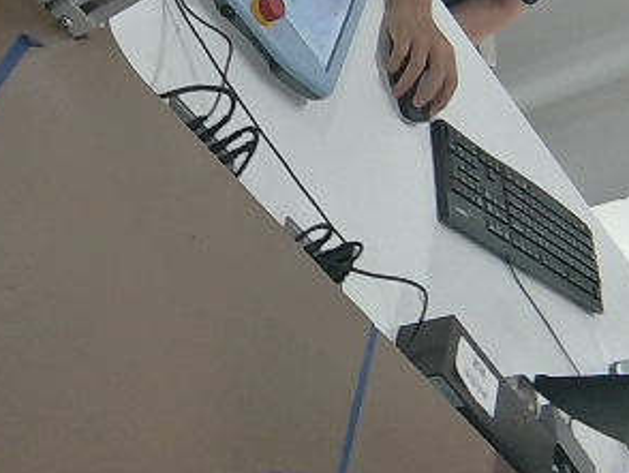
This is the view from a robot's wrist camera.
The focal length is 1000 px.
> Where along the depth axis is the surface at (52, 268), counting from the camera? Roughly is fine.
61 cm
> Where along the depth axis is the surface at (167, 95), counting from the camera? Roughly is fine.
88 cm
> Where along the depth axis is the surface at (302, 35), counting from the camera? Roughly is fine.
107 cm
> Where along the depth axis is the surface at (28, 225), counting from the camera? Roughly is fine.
60 cm
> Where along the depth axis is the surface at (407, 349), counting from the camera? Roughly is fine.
109 cm
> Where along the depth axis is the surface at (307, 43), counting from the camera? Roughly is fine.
107 cm
